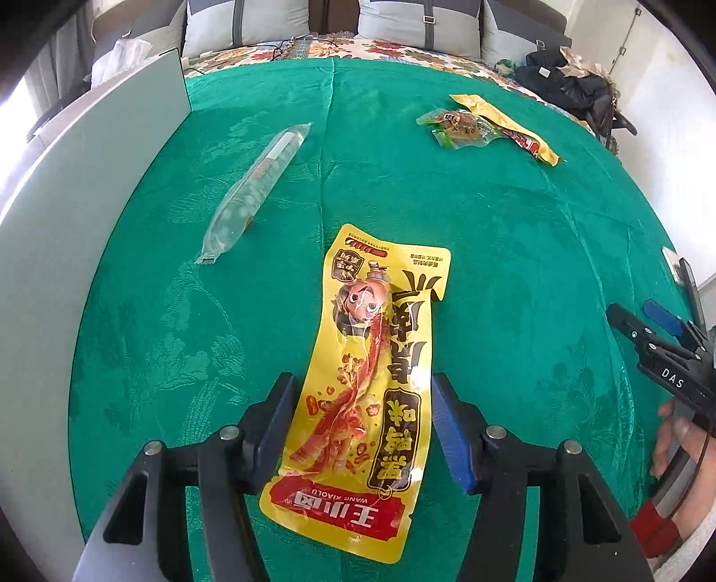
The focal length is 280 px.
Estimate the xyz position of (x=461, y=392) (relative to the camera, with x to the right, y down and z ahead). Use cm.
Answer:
(5.1, 4.3, 13.0)

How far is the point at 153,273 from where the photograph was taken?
139mm

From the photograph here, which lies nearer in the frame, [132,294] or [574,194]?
[132,294]

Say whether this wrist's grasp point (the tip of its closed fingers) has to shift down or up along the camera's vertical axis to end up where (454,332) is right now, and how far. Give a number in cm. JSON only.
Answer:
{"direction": "up", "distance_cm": 2.2}

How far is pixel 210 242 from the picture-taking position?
0.14 meters

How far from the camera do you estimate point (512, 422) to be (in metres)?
0.12

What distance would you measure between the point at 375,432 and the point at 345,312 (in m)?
0.06

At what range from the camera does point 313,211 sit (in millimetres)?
168

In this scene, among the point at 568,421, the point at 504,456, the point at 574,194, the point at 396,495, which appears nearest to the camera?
the point at 504,456

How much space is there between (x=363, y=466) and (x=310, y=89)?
37.8 centimetres

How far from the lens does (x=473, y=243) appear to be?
172 mm

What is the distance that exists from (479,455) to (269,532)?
102mm

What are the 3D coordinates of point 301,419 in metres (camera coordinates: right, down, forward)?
(-0.025, 0.046, 0.107)

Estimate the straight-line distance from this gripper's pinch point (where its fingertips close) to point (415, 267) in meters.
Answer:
0.07

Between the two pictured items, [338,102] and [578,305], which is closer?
[578,305]

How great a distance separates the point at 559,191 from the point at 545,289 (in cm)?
15.7

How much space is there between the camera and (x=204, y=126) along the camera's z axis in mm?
214

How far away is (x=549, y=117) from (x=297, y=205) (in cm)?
57.6

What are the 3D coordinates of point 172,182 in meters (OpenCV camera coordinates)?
(-0.160, -0.107, 0.174)

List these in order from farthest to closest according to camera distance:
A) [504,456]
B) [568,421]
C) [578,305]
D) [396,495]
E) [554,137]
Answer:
[554,137], [578,305], [568,421], [396,495], [504,456]

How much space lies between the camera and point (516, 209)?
19.6 cm

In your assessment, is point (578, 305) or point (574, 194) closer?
point (578, 305)

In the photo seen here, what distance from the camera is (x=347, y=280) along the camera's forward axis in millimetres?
138

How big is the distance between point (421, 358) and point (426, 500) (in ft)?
0.23

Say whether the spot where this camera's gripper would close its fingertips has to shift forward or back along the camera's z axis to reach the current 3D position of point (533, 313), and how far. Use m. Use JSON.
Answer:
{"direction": "forward", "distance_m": 0.024}

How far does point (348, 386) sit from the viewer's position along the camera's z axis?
0.11 metres

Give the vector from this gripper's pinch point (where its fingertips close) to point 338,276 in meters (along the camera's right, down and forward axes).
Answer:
(-0.012, -0.051, 0.010)
